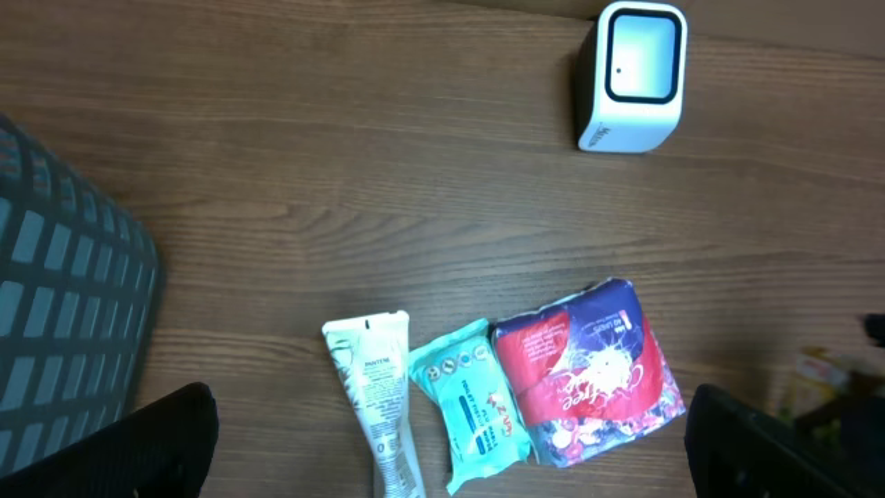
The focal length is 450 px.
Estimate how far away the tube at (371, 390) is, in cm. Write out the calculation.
Real size ≈ 11.9 cm
Edge pixels: (365, 317), (379, 469)
Size in the image = sqrt((379 - 365)^2 + (469 - 317)^2) = 153 px
Depth = focal length * real size / size in the image = 450 * 11.9 / 153 = 35.0 cm
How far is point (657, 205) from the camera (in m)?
0.472
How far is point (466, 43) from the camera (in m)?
0.491
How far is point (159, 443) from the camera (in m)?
0.076
